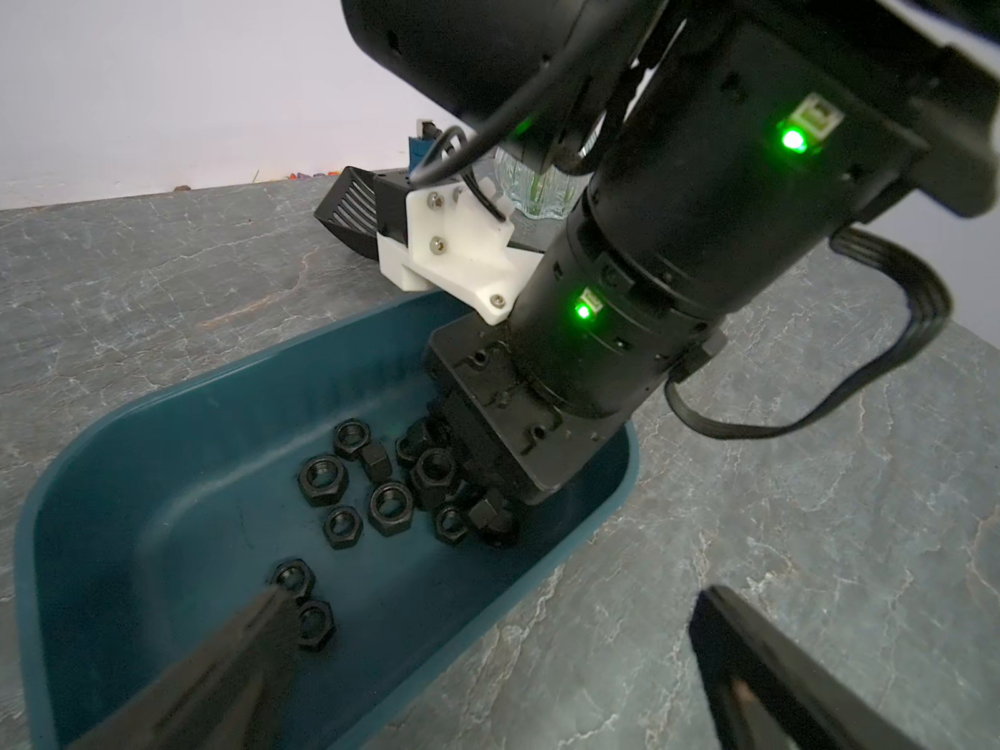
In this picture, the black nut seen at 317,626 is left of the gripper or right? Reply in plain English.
Measured against the claw, the black nut seen at 317,626 lies left.
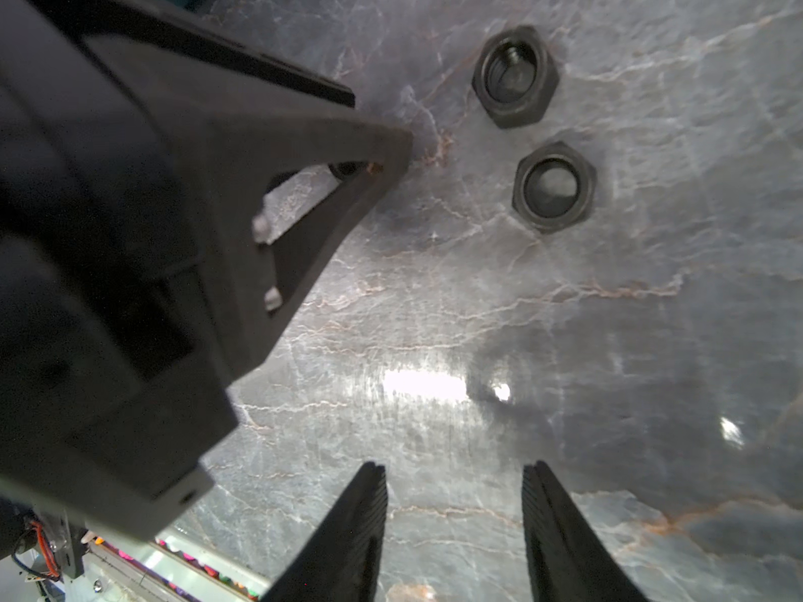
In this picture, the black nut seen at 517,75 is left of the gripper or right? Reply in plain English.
Measured against the claw, the black nut seen at 517,75 lies right.
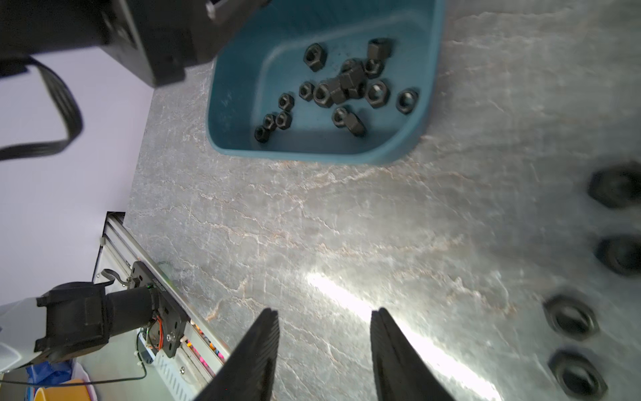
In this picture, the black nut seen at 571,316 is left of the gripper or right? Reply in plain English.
Measured against the claw, the black nut seen at 571,316 lies right.
